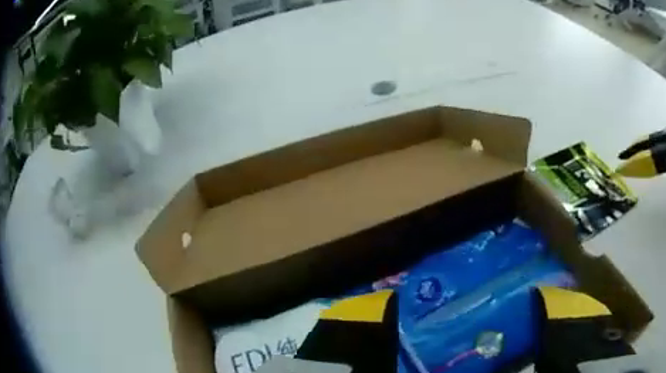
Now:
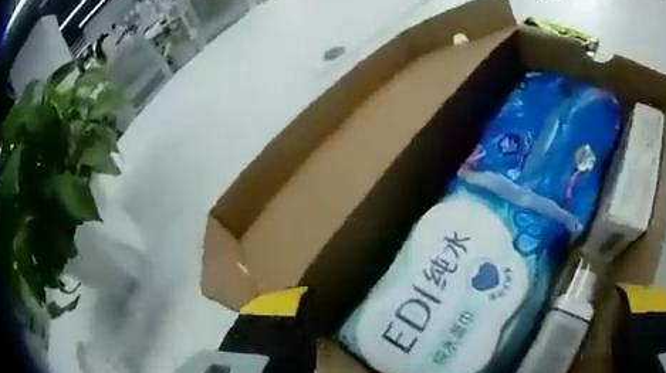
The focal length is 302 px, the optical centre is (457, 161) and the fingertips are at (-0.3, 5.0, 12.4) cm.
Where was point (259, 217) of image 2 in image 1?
[229, 203]
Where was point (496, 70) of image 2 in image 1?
[484, 200]
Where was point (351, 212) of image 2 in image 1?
[270, 260]
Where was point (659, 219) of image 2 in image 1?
out of view
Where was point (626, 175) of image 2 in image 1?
out of view
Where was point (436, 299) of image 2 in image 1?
[273, 365]
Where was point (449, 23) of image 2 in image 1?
[472, 125]
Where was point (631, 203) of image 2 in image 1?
out of view
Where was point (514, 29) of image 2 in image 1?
[520, 169]
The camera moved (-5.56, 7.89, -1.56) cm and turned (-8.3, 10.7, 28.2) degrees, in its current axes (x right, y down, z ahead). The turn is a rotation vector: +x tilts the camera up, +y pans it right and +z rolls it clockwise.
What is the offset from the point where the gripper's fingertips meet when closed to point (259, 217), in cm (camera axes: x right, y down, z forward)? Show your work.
Same point in image 1: (229, 203)
Lens distortion: too large to triangulate
Depth by eye ≈ 23.4 cm
Right of the camera ≈ -18.5 cm
Down from the camera ≈ 5.3 cm
Offset = (right, down, depth) - fingertips = (-18.5, 5.3, 23.4) - (-0.3, 5.0, 12.4) = (-18.2, 0.3, 11.0) cm
Between the fingers? no
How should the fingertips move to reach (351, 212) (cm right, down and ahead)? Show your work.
Same point in image 1: (270, 260)
Lens distortion: too large to triangulate
Depth by eye ≈ 15.1 cm
Right of the camera ≈ -5.6 cm
Down from the camera ≈ 2.7 cm
Offset = (right, down, depth) - fingertips = (-5.6, 2.7, 15.1) - (-0.3, 5.0, 12.4) = (-5.3, -2.3, 2.7) cm
Between the fingers? no
